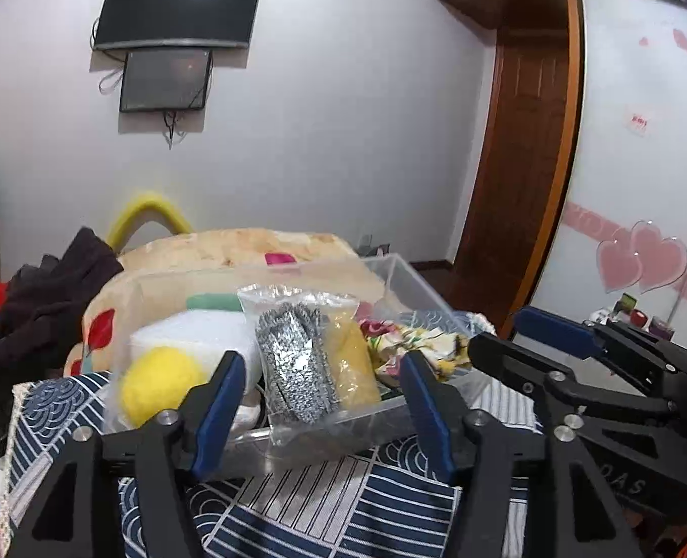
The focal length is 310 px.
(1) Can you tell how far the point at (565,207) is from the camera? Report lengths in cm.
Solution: 102.3
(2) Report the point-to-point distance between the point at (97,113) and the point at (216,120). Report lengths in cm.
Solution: 57.7
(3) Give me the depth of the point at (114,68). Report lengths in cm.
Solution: 81.7
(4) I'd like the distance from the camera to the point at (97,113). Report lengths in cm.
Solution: 87.6
